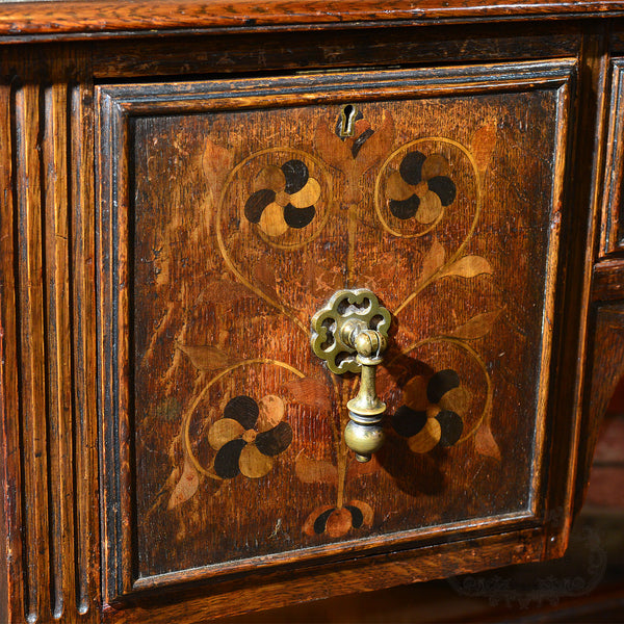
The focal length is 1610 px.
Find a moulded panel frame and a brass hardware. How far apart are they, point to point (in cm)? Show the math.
Moulded panel frame: at (121, 304), depth ~ 77.0 cm
Brass hardware: at (356, 353), depth ~ 82.5 cm
Gap in the image plane ~ 11.7 cm
Depth gap = 82.5 - 77.0 = 5.5 cm
Straight-line distance = sqrt(gap in the image plane**2 + depth gap**2) = sqrt(11.7**2 + 5.5**2) = 12.9 cm
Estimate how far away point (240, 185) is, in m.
0.778
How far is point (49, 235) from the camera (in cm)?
76.1
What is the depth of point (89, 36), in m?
0.734
